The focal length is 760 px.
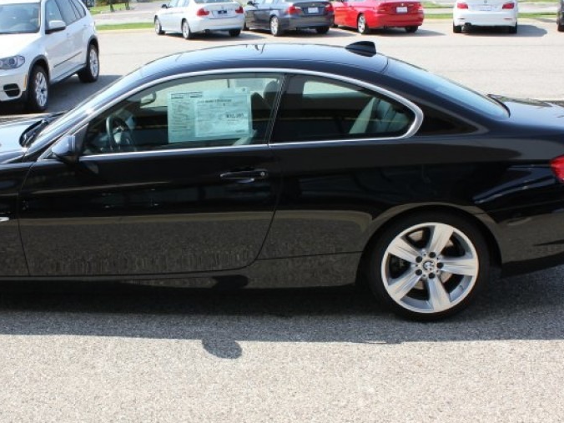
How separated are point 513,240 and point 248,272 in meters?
1.52

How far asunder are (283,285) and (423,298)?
0.81m

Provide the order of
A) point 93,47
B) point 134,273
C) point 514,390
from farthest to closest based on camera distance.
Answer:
point 93,47
point 134,273
point 514,390

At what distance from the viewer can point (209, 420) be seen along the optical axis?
11.6 ft

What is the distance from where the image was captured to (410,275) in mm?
4432

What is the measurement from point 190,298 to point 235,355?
2.83 feet

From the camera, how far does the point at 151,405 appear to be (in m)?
3.64

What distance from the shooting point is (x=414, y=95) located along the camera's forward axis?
4480mm

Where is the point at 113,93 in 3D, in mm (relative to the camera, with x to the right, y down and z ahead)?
(-1018, -718, 4560)

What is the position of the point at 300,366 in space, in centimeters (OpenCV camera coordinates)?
(10, 80, 401)

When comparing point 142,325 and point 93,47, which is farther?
point 93,47

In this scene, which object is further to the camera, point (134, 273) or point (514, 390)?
point (134, 273)

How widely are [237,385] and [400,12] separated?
68.5 feet

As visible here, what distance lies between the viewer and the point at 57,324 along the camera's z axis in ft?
14.9

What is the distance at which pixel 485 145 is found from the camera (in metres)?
4.42

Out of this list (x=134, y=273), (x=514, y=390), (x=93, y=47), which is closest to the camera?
(x=514, y=390)

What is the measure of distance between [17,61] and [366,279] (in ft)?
27.7

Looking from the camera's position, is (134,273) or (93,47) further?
(93,47)

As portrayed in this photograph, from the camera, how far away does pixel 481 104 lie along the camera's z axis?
4.81 meters

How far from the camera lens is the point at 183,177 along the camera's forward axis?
4.30 metres

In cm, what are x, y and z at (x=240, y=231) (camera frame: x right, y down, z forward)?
(-24, 11, 436)

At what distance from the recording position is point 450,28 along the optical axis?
25188mm

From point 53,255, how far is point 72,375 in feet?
2.70
